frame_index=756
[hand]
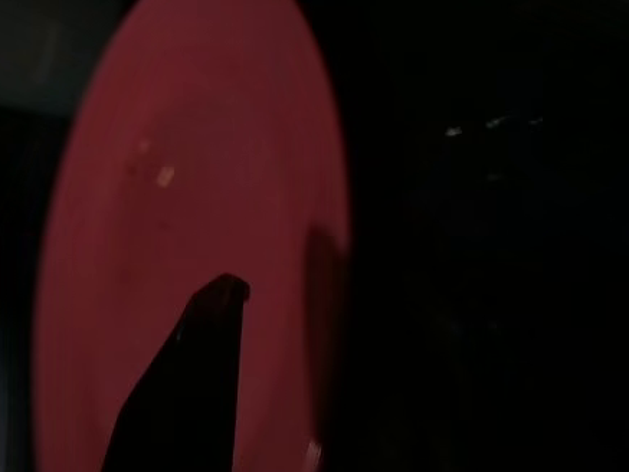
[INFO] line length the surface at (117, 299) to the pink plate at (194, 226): 6 centimetres.
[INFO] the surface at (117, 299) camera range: 23 centimetres.
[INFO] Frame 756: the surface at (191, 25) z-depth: 20 centimetres.
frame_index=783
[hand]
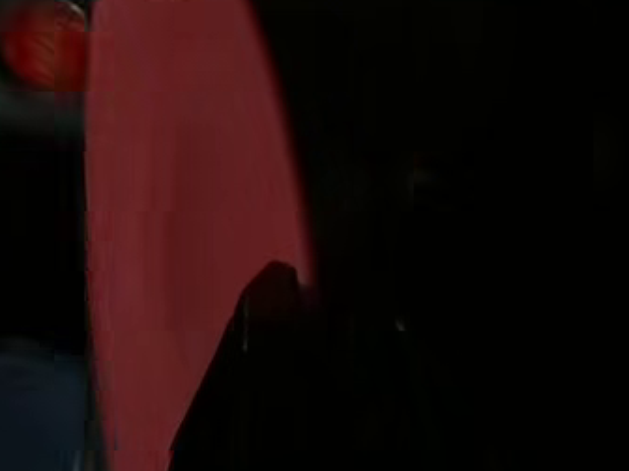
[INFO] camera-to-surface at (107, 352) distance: 26 centimetres.
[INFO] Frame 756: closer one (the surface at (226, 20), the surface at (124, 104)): The surface at (226, 20).
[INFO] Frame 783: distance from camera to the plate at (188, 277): 20 centimetres.
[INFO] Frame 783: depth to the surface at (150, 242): 22 centimetres.
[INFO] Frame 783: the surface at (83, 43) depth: 25 centimetres.
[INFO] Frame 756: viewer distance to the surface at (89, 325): 24 centimetres.
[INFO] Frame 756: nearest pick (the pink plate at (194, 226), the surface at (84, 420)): The pink plate at (194, 226).
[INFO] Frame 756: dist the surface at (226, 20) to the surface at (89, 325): 14 centimetres.
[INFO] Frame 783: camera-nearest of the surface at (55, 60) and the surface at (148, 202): The surface at (148, 202).
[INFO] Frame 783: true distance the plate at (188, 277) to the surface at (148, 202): 4 centimetres.
